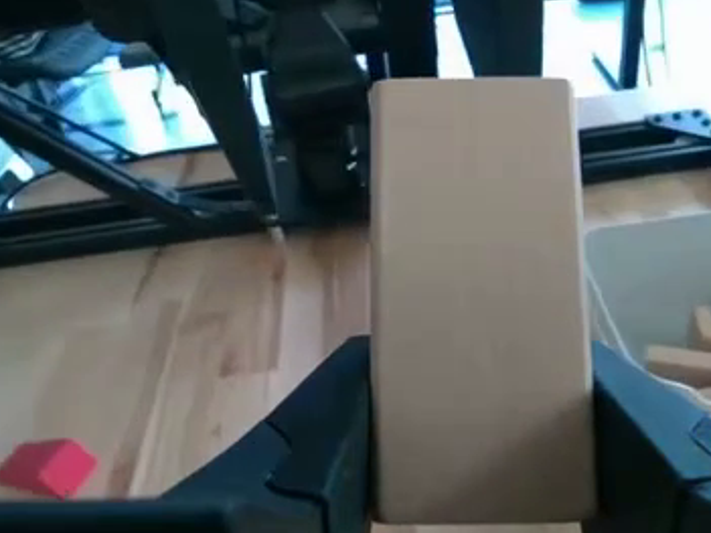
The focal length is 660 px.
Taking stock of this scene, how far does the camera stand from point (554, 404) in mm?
84

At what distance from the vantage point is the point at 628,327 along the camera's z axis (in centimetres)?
44.8

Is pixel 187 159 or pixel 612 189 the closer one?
pixel 612 189

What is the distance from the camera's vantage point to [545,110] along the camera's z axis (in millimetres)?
91

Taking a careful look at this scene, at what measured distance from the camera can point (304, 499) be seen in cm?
6.1

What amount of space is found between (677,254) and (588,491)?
39.7cm

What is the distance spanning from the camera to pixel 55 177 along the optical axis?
0.762m

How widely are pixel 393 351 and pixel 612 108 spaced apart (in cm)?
69.9

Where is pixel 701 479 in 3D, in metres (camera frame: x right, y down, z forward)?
(0.033, 0.020, 0.060)

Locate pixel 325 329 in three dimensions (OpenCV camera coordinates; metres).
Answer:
(-0.022, 0.048, 0.506)

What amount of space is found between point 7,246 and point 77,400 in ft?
0.749

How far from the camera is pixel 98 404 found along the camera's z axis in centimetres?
48.4

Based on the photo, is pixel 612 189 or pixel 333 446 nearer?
pixel 333 446

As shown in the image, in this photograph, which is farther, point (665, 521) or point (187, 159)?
point (187, 159)

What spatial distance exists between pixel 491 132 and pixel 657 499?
0.051m

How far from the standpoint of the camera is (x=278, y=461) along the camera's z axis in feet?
0.219

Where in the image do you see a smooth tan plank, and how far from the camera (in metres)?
(479, 292), 0.087 metres

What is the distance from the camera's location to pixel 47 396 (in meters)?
0.498
